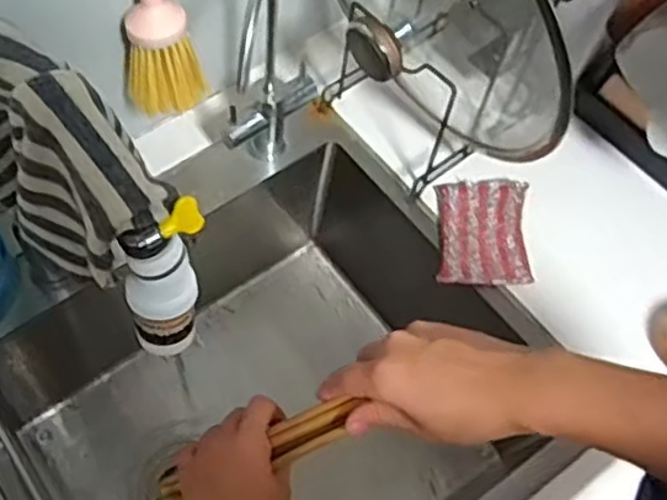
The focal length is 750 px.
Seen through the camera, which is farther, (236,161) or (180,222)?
(236,161)

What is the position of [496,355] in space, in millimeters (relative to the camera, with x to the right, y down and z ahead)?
(89, 59, 443)

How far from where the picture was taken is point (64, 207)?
41.7cm

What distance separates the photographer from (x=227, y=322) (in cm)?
88.9

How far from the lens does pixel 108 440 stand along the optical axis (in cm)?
83.2

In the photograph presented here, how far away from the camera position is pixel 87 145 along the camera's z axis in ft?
1.226

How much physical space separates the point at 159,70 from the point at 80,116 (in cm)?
29.7

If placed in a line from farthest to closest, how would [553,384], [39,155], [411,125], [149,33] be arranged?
[411,125] > [149,33] > [553,384] > [39,155]

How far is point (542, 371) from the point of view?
1.415 ft

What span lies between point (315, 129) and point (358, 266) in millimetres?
178

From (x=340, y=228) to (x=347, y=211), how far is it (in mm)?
41

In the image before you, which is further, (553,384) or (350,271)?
(350,271)

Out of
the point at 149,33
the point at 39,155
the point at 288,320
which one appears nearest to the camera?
the point at 39,155

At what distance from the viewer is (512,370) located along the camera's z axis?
0.436m

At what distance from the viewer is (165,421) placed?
854 millimetres

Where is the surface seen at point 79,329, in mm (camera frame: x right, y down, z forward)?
(-303, 94, 860)

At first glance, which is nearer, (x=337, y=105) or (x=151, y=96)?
(x=151, y=96)

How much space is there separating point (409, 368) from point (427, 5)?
16.66 inches

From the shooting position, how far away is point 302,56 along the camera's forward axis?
33.59 inches

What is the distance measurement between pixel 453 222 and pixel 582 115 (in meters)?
0.197

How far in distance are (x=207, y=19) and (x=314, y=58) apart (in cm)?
16.5

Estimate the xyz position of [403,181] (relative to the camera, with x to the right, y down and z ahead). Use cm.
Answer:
(6.7, -7.0, 78.7)

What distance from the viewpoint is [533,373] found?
1.418 ft
